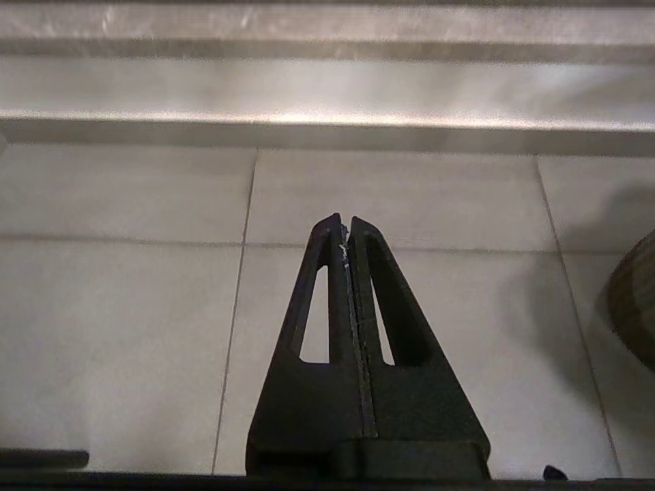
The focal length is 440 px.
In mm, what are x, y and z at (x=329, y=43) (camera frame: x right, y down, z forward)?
(2, -325, 721)

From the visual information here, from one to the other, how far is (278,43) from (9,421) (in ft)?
2.432

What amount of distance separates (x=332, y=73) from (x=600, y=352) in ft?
2.142

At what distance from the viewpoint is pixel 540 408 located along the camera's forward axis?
0.705 metres

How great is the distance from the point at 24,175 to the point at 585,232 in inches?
44.20

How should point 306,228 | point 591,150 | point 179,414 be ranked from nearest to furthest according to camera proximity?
point 179,414
point 306,228
point 591,150

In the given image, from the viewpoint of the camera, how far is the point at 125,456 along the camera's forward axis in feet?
2.156

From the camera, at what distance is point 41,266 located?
80.9 cm

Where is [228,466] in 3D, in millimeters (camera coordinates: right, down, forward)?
(-147, 326, 650)

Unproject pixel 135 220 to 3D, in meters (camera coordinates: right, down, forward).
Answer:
(-0.376, -0.050, 0.860)

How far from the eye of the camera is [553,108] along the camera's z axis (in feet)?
2.827

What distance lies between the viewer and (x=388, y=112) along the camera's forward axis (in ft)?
2.878

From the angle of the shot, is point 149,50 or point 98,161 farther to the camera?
point 98,161

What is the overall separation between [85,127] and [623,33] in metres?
0.990

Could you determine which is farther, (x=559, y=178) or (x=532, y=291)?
(x=559, y=178)

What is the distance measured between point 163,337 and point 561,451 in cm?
64.8

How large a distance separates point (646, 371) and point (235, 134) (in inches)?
33.05

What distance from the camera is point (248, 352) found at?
0.740 meters

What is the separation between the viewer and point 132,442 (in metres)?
0.668

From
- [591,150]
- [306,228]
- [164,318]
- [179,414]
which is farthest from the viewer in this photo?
[591,150]

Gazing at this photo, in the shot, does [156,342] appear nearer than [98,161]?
Yes

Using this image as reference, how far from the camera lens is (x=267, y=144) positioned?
938 mm

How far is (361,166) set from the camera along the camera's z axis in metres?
0.931
